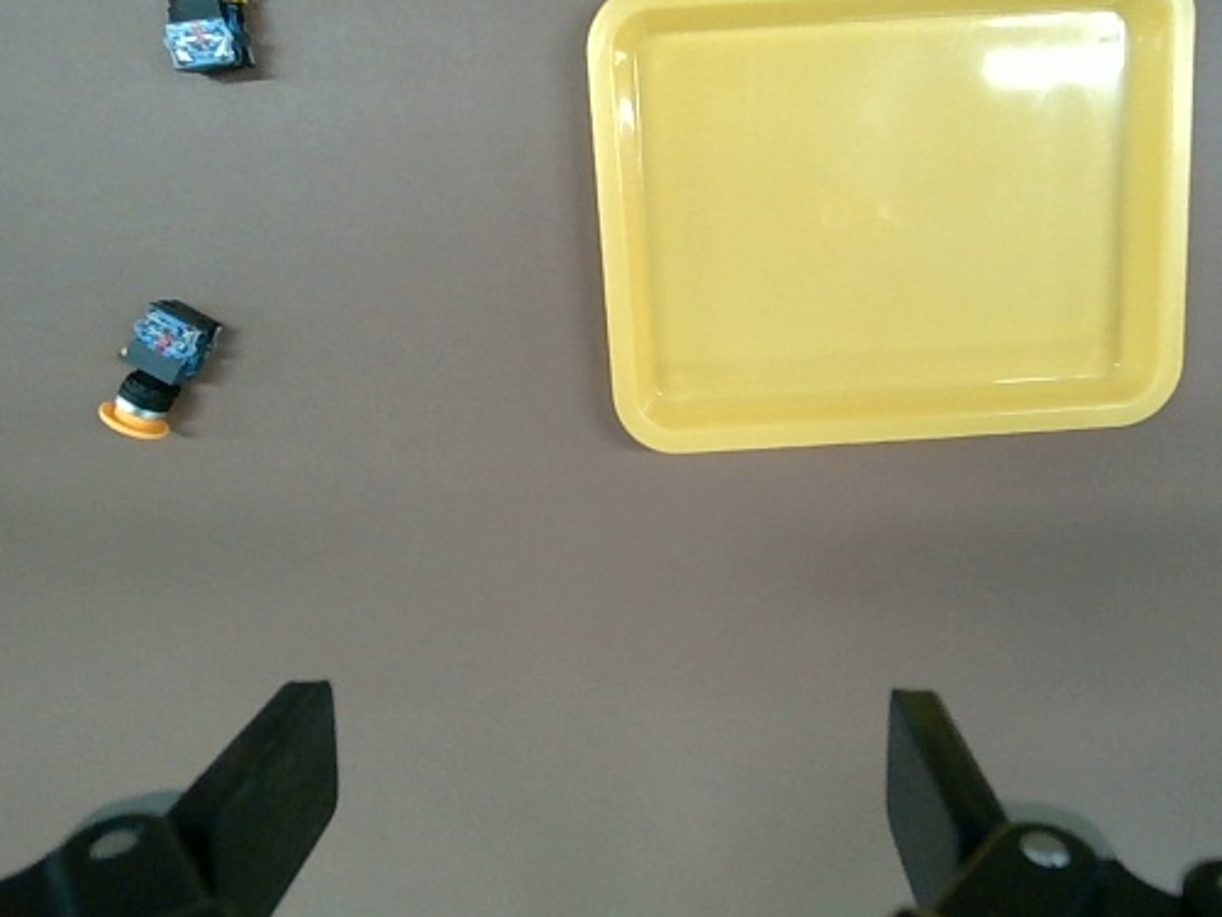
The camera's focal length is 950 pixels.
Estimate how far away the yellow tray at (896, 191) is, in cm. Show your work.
Real size: about 33.4 cm
Edge pixels: (600, 220), (1187, 186)
Apparent size = sqrt((1187 - 600)^2 + (220 - 186)^2) = 588 px
Distance = focal length * real size / apparent size = 950 * 33.4 / 588 = 54.0 cm
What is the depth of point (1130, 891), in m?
0.104
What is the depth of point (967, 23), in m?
0.536
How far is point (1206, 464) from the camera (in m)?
0.585
